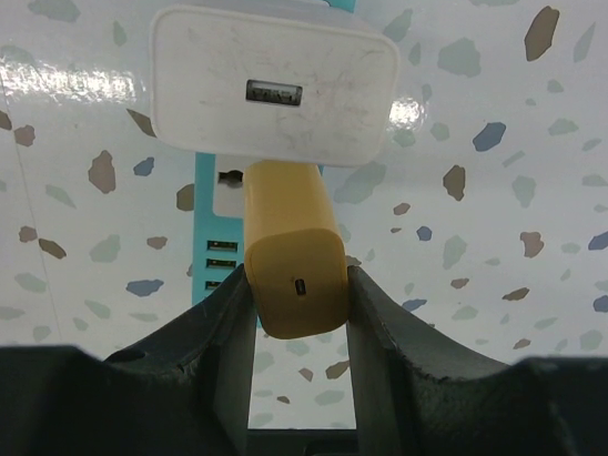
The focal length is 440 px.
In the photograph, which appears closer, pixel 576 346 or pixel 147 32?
pixel 147 32

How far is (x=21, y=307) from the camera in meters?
0.232

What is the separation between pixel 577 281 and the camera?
0.252 metres

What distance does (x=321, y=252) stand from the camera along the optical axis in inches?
4.64

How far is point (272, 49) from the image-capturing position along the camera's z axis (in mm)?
92

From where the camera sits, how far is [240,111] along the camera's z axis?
0.321 feet

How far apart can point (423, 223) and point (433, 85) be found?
70 millimetres

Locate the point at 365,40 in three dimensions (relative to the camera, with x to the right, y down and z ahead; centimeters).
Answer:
(1.3, -4.0, 9.2)

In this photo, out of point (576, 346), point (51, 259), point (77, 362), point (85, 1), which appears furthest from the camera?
point (576, 346)

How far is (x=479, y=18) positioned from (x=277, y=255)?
131 mm

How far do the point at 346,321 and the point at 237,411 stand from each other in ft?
0.143

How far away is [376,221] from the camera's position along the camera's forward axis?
21.9 cm

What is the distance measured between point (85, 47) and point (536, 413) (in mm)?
187

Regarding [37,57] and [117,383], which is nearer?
[117,383]

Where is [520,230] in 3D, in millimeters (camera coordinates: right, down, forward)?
(115, 1, 229)

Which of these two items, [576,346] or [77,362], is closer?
[77,362]

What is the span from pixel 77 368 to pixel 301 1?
11.8 centimetres

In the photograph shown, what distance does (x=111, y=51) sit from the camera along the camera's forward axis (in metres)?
0.168

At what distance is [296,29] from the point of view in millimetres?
90

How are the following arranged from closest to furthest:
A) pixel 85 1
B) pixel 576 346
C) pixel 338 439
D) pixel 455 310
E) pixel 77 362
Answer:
1. pixel 77 362
2. pixel 85 1
3. pixel 455 310
4. pixel 576 346
5. pixel 338 439

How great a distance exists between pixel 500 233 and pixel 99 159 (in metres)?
0.201

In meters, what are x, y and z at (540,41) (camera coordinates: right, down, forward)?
(0.098, -0.077, 0.177)

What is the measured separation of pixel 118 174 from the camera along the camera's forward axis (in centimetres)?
19.6
